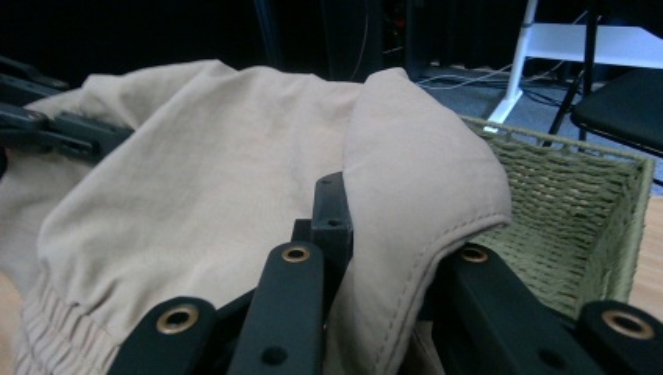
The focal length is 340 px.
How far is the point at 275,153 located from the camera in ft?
0.56

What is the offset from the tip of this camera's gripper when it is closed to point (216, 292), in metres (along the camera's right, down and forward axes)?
(-0.054, 0.035, 0.020)

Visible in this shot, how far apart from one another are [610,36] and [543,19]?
11.17 inches

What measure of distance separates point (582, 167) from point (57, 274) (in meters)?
0.38

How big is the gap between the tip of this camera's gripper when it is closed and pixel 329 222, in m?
0.03

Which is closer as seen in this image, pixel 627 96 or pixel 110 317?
pixel 110 317

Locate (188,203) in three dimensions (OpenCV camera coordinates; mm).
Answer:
(-73, 9, 173)

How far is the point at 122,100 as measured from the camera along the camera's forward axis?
18.2 cm

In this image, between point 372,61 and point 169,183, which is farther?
point 372,61

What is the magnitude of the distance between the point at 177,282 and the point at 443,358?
117 mm

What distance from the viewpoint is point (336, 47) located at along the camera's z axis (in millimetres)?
1455

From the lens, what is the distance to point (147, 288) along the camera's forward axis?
0.15 metres

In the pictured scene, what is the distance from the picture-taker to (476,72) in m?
2.06

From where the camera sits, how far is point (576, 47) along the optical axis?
148.3 centimetres

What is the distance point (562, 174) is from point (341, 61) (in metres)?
1.33

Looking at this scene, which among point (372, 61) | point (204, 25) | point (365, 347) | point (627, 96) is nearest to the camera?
point (365, 347)

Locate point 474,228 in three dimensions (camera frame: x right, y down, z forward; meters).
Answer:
(0.029, 0.008, 0.069)

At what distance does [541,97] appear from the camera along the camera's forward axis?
176.9cm

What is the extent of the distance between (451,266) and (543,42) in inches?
74.69

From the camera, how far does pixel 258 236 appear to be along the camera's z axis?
157mm

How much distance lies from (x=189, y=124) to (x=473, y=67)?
7.415ft

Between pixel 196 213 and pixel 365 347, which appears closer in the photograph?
pixel 365 347

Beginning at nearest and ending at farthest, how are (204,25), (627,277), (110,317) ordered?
(110,317)
(627,277)
(204,25)

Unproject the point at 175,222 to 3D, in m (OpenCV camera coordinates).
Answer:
(-0.078, 0.018, 0.170)

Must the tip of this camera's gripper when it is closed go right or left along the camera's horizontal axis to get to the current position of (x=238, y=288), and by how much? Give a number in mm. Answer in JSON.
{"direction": "left", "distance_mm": 45}

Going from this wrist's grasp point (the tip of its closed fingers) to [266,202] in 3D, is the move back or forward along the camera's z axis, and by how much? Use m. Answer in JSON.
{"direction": "forward", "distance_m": 0.053}

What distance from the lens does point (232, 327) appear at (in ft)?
0.21
